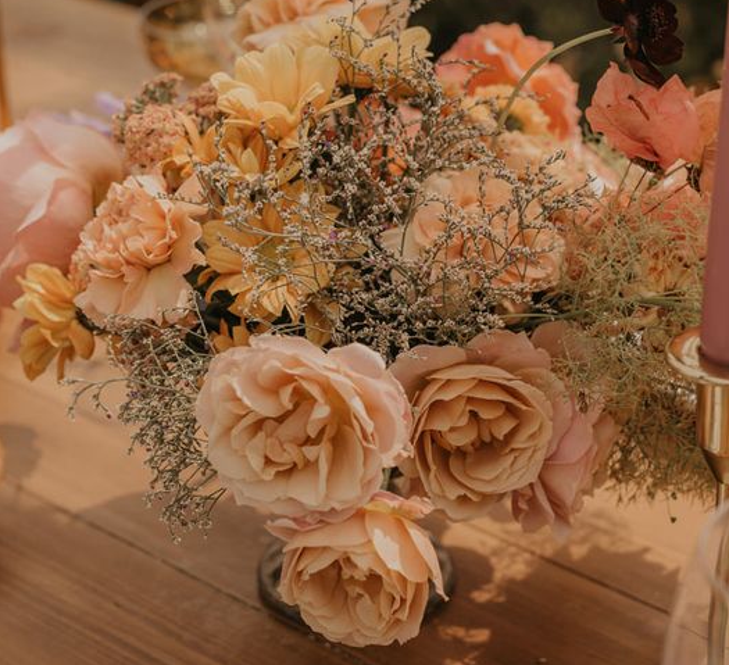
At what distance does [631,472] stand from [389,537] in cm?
16

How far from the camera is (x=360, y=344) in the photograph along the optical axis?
691mm

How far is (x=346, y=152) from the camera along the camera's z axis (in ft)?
2.45

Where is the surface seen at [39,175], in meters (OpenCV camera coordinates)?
(-0.19, -0.09, 0.86)

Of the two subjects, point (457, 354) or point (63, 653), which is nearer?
point (457, 354)

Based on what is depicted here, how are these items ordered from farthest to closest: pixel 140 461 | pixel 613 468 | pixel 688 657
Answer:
pixel 140 461 → pixel 613 468 → pixel 688 657

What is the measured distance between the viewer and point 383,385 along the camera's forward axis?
691mm

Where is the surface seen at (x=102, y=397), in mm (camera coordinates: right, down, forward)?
(-196, 49, 1122)

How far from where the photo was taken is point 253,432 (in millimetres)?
697

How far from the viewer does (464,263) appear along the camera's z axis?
74cm

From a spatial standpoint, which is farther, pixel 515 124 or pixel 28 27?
pixel 28 27

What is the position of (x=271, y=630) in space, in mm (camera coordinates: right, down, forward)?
(-56, 179, 905)

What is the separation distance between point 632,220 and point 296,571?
0.25 m

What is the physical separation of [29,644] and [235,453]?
0.91 ft

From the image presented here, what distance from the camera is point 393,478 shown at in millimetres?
883

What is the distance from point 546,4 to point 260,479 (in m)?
2.93

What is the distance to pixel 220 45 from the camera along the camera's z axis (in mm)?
1249

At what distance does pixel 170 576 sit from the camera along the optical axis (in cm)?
96

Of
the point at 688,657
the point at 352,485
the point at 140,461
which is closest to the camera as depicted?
the point at 688,657

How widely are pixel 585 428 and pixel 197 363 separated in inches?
7.9

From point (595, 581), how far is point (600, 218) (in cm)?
27

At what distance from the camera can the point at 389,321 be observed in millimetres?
777

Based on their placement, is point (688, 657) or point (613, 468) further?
point (613, 468)
